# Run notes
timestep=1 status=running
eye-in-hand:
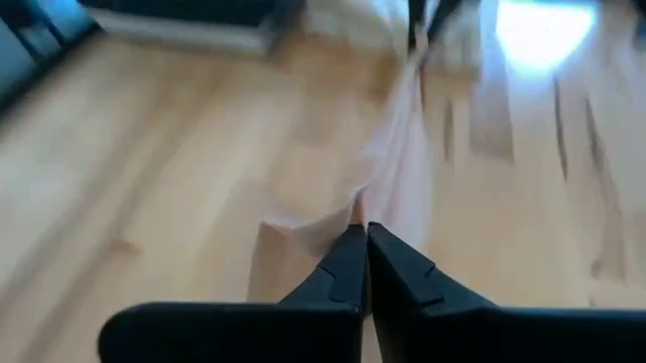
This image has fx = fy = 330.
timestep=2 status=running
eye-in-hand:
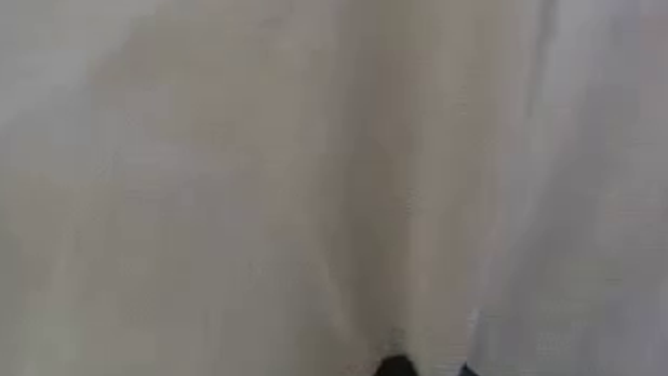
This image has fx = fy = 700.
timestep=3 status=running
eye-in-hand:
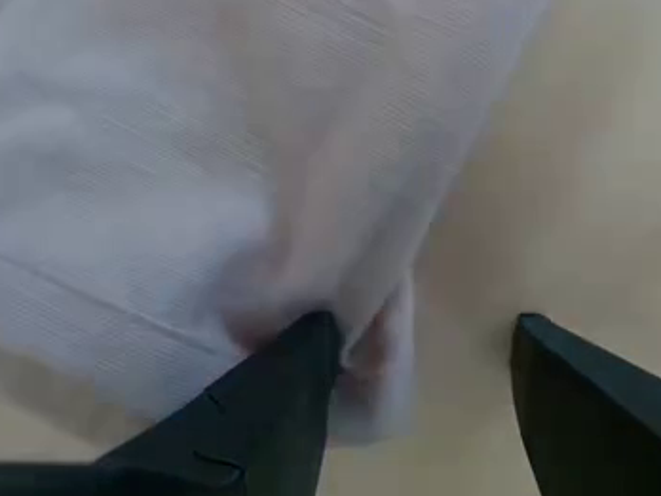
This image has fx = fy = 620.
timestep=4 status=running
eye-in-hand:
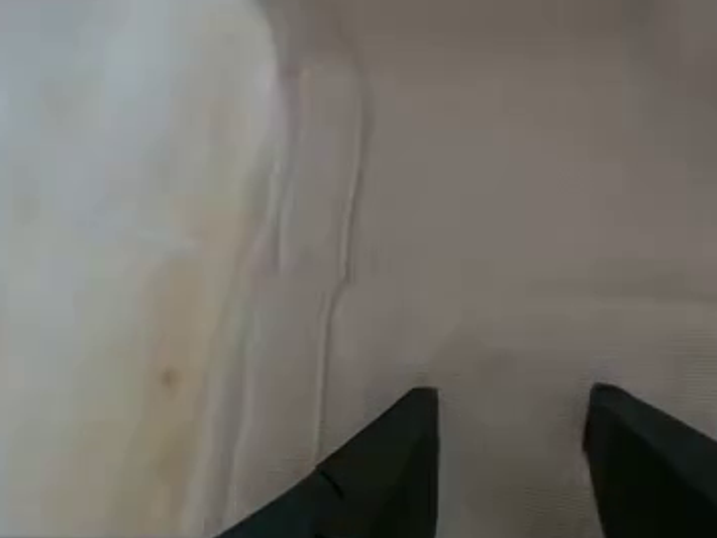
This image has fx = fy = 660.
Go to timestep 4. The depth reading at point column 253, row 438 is 4.9 inches.
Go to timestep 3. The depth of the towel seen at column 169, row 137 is 4.1 inches.
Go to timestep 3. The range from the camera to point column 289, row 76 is 4.0 inches.
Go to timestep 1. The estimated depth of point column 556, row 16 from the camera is 18.8 inches.
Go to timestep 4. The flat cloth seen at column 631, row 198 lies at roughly 4.8 inches from the camera.
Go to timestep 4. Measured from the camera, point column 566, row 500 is 4.2 inches away.
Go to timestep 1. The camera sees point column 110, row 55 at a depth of 16.9 inches.
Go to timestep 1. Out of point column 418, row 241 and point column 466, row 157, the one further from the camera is point column 466, row 157.
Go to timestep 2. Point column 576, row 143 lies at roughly 4.0 inches from the camera.
